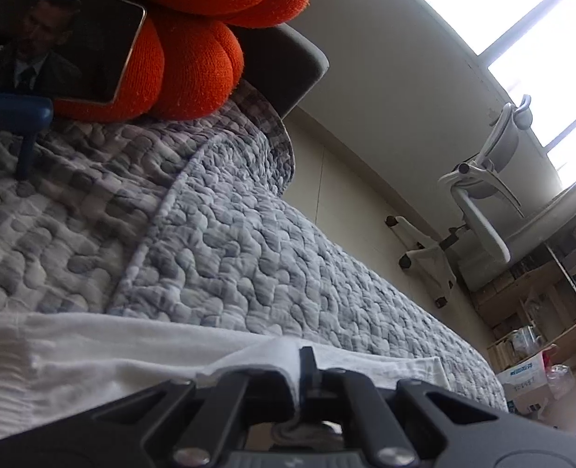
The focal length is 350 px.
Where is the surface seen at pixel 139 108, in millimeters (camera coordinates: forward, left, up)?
(265, 125, 110)

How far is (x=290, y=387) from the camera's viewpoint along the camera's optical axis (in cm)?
9.7

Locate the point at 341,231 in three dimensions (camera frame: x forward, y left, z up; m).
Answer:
(1.449, -0.221, 0.013)

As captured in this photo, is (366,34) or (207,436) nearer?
(207,436)

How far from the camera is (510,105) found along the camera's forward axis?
1.390m

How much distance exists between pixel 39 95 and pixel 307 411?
228 millimetres

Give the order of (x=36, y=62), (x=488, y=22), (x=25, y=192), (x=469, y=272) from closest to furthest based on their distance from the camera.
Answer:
(x=36, y=62) < (x=25, y=192) < (x=488, y=22) < (x=469, y=272)

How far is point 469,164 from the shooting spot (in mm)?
1491

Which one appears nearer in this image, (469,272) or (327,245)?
(327,245)

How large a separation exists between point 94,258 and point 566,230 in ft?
9.053

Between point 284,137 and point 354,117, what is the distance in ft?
5.013

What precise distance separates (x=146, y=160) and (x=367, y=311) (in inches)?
9.89

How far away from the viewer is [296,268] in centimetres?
28.0

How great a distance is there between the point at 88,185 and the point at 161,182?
0.255 feet

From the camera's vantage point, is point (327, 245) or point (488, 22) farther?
point (488, 22)

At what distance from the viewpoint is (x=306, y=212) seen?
1348 millimetres

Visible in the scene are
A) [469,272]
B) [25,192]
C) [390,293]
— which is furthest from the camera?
[469,272]

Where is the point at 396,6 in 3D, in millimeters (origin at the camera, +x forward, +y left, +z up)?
(1559, -579, 1277)

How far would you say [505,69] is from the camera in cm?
164.6

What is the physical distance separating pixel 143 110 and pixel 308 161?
4.915 feet

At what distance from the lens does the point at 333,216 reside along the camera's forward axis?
148.5 cm

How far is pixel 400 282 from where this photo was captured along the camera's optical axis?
1.520 meters

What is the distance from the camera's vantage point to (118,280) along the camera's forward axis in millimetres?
190
